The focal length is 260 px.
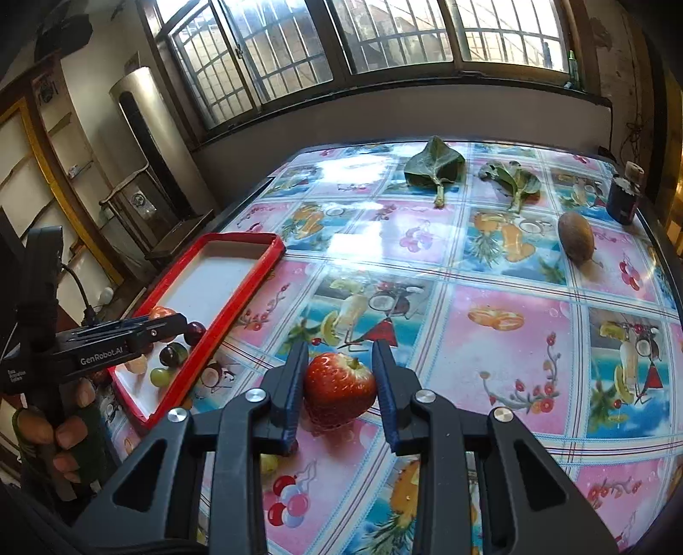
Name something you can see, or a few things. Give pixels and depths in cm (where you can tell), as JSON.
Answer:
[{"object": "tray", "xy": [252, 273], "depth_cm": 29.6}, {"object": "strawberry", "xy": [339, 389], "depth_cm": 10.0}, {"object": "dark jar", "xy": [623, 198]}, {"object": "kiwi", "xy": [576, 240]}]

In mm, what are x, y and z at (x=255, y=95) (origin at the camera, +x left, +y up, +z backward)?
(540, 1209, -1332)

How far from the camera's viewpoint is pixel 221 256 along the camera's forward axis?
407 mm

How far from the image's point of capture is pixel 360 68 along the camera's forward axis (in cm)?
106.3

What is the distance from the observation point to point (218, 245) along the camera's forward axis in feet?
1.377

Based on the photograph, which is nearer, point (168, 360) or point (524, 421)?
point (524, 421)

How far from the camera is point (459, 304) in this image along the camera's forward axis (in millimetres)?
220

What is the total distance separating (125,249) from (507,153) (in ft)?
7.228

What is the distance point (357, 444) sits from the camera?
0.164 metres

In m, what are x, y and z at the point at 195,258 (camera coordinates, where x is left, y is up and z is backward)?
(0.255, 0.040, -0.420)

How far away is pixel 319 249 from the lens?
1.110ft

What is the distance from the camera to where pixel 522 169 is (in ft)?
1.056

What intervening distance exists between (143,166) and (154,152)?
0.130m

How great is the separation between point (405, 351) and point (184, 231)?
5.132 ft

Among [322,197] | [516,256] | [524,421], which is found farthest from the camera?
[322,197]

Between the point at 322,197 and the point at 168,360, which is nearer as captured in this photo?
the point at 168,360

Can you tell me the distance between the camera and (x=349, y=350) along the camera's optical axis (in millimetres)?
223

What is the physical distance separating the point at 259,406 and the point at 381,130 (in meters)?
1.343
